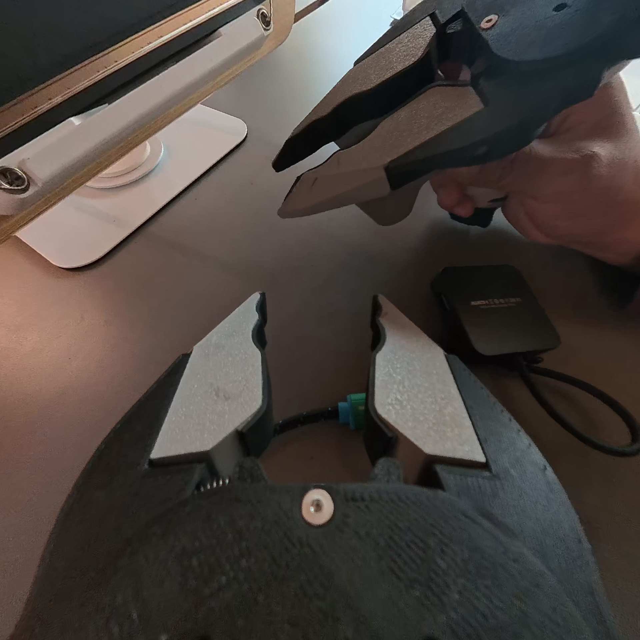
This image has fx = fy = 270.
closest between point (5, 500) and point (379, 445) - Point (379, 445).
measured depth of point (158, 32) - 151mm.
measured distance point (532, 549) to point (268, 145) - 327mm.
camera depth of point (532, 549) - 48mm.
